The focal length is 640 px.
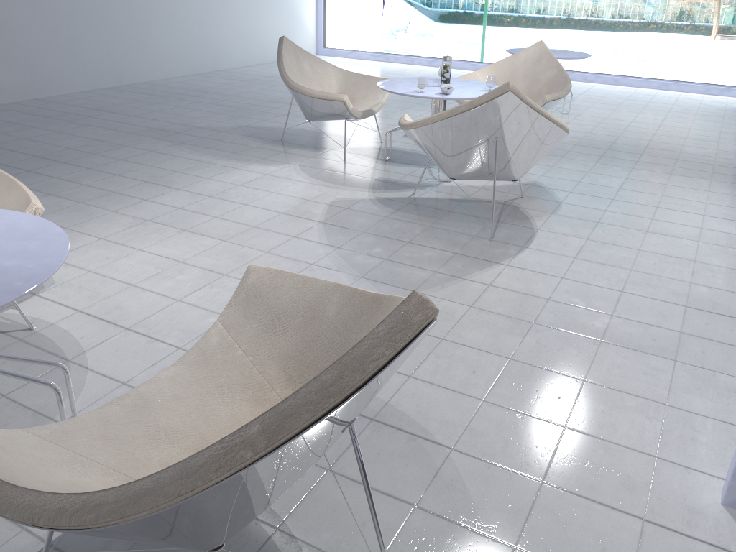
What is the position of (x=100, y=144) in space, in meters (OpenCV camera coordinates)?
(-1.94, -0.96, 4.63)

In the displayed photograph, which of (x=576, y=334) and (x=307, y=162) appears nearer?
(x=576, y=334)

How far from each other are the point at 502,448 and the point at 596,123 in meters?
4.84

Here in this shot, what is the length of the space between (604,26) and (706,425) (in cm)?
895

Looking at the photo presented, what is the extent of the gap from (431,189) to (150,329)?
2.12 metres

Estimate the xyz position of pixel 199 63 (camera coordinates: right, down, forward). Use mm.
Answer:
(-2080, -2621, 7865)

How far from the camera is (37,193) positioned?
11.8 ft

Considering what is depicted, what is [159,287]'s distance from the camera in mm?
2586

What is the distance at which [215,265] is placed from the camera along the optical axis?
110 inches

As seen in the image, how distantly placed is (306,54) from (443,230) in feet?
7.21

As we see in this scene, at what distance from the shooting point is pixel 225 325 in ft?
5.33

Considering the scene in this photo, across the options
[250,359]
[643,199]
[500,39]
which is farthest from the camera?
[500,39]

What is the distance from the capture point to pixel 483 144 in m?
3.14

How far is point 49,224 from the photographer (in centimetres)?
173

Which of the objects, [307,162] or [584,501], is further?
[307,162]

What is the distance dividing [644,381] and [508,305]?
2.03ft

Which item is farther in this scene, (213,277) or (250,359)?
(213,277)

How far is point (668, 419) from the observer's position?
6.28ft

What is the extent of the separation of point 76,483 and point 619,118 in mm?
6152

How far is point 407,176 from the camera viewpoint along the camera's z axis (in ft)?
13.6

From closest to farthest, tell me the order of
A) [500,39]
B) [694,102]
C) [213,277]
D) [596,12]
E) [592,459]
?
[592,459], [213,277], [694,102], [596,12], [500,39]

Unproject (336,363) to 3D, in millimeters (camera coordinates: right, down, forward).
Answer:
(-44, 124, 906)

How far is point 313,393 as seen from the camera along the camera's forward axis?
0.89 meters
